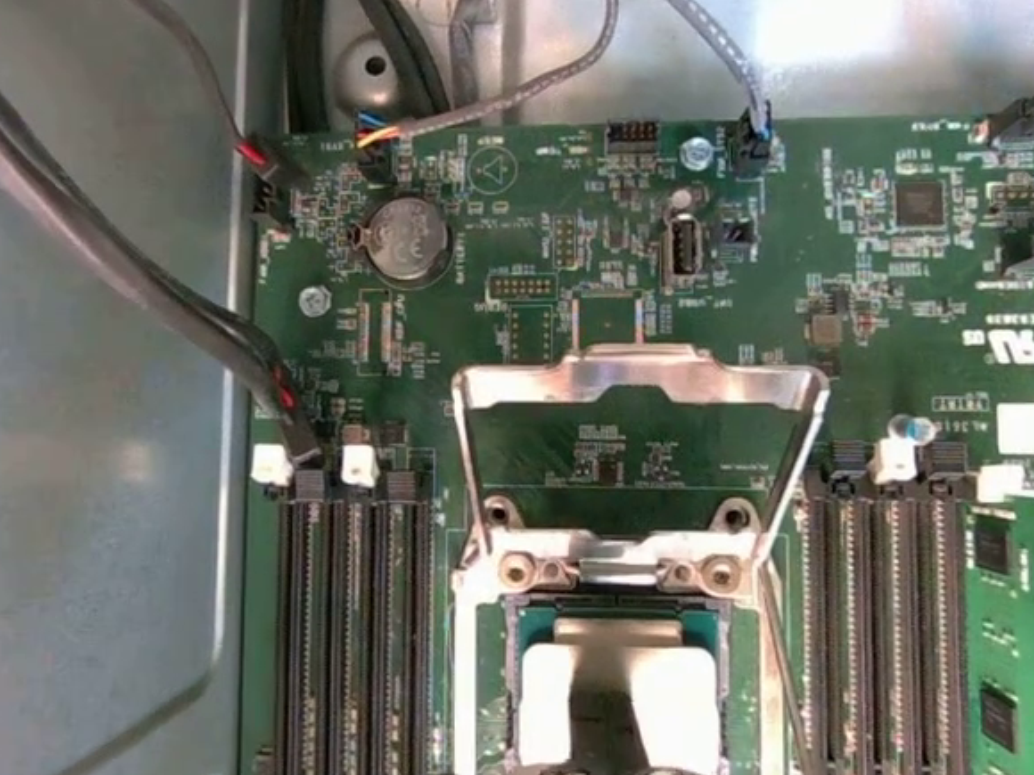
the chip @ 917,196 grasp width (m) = 0.011
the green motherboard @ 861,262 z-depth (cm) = 16.7
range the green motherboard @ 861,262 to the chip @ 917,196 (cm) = 2.1
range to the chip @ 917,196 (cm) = 16.7
